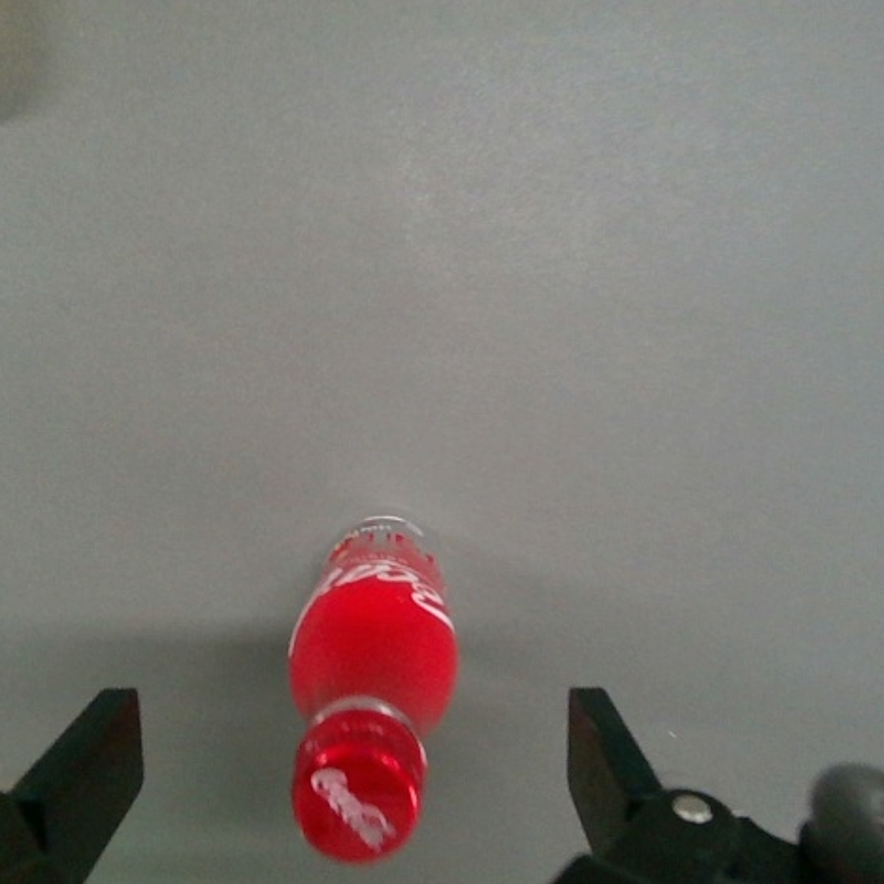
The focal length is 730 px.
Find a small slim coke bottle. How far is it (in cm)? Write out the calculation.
Location: (372, 641)
Opposite edges: (293, 691), (453, 687)
Apparent size = sqrt((453 - 293)**2 + (691 - 687)**2) = 160 px
True size ~ 4.3 cm
Distance from the camera = focal length * true size / apparent size = 730 * 4.3 / 160 = 19.6 cm
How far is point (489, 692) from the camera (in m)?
0.34
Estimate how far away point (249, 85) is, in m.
0.31
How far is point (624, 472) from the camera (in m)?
0.33
